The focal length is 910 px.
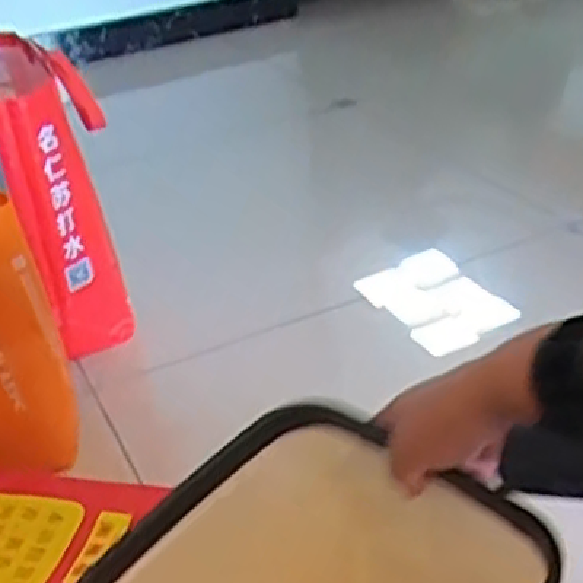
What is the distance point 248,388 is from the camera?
1325 millimetres

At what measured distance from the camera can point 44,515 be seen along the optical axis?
2.944 feet

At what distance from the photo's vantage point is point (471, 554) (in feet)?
1.923

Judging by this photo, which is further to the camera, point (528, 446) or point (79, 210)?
point (79, 210)

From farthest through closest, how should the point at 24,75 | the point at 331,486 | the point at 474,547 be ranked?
the point at 24,75 → the point at 331,486 → the point at 474,547

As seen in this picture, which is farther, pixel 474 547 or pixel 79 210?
pixel 79 210

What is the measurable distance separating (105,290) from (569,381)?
3.318 ft

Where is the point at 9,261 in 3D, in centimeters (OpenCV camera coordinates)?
(-30.1, -3.0, 100.0)

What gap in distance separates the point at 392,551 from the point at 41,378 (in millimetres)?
550

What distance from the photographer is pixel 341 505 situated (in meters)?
0.673

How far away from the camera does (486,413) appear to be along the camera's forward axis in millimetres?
515

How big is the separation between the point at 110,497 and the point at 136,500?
29 millimetres

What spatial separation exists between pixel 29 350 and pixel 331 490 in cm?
51.0

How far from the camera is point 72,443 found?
1.125 m

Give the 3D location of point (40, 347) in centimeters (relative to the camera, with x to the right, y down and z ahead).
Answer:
(-28.7, 6.5, 106.0)

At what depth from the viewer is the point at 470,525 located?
0.574 m

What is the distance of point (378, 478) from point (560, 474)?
0.211 m

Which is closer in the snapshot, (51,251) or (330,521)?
(330,521)

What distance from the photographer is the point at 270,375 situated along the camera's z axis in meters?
1.319

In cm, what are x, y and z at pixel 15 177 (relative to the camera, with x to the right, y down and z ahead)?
(-34.9, -14.3, 119.4)

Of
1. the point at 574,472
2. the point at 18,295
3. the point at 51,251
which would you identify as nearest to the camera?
the point at 574,472

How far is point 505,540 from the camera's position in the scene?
1.815ft

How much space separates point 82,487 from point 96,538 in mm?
72
